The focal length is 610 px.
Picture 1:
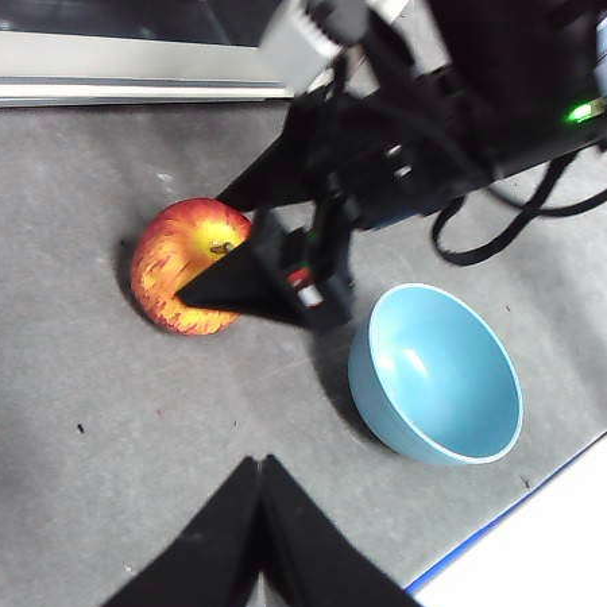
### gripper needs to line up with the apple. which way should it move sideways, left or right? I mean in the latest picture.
left

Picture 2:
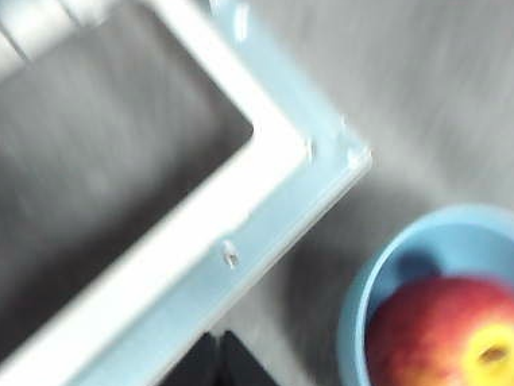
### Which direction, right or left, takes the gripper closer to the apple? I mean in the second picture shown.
right

